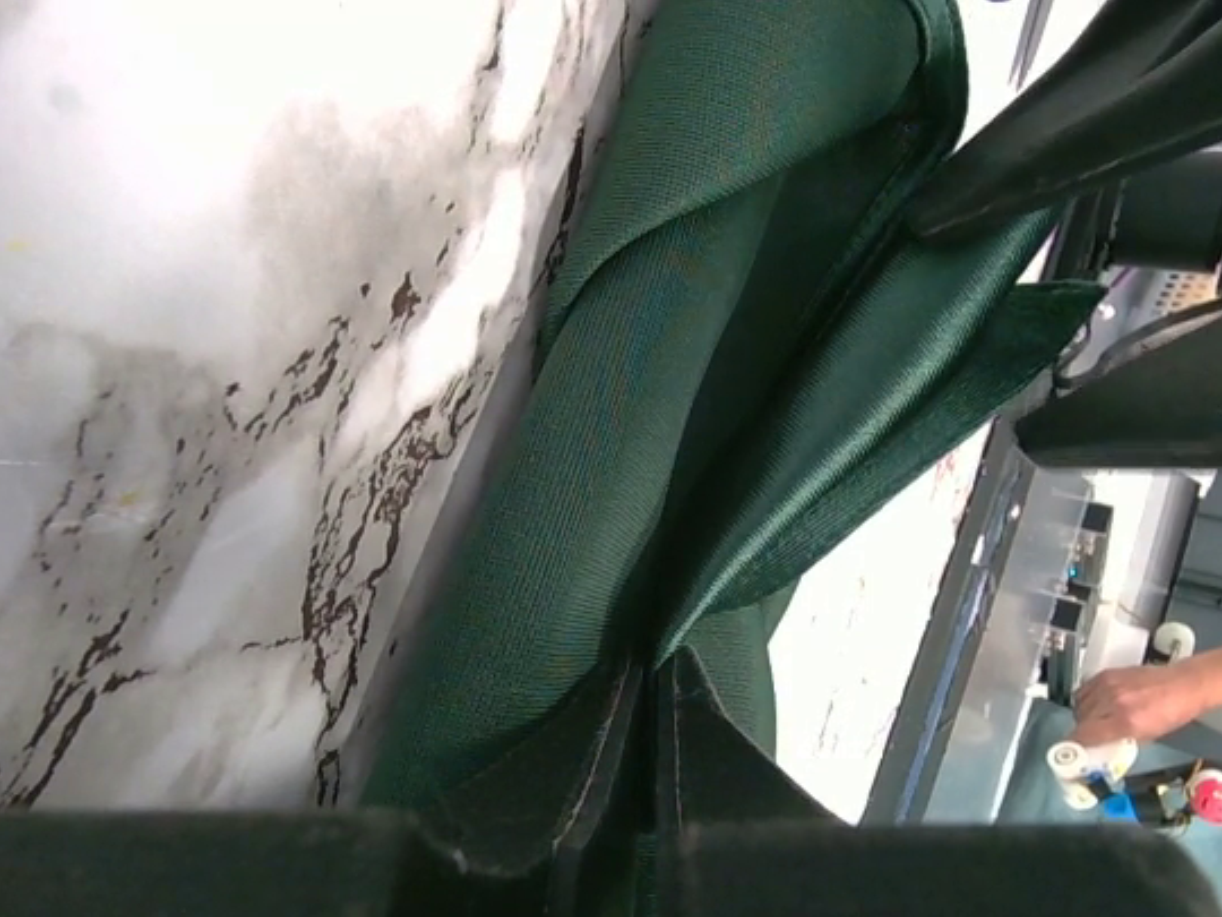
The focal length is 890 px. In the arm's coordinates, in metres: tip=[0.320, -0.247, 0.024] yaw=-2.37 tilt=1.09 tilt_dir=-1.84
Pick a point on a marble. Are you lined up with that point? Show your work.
Marble: at (263, 229)
Spot straight below the gripper: (612, 651)
Error right in the image ≈ -0.055 m
Error up in the image ≈ 0.071 m
Image right, in the arm's axes = (cos(yaw), sin(yaw)) = (cos(-2.37), sin(-2.37)) = (-0.717, -0.697)
Image up, in the arm's axes = (-sin(yaw), cos(yaw)) = (0.697, -0.717)
Move = error right * image right + error up * image up = -0.055 * (-0.717, -0.697) + 0.071 * (0.697, -0.717) = (0.089, -0.013) m
Target = tip + move = (0.320, -0.247) + (0.089, -0.013) = (0.409, -0.260) m
Distance to move = sqrt(0.089^2 + (-0.013)^2) = 0.090 m
Lined up (within 0.02 m)? 0.090 >= 0.02, so no
